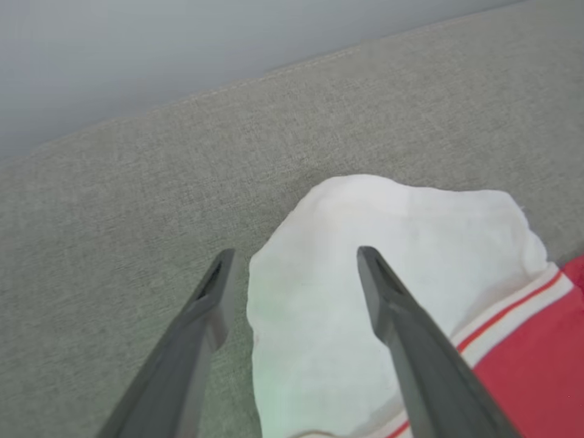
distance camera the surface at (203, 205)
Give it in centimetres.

It's about 18.7 cm away.

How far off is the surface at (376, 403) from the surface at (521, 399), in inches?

They're about 3.3 in apart.

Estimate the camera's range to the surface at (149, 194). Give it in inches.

The depth is 7.5 in.

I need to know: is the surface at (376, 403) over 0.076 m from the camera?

yep

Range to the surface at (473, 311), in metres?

0.175 m, roughly.

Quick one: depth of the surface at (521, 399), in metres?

About 0.162 m.

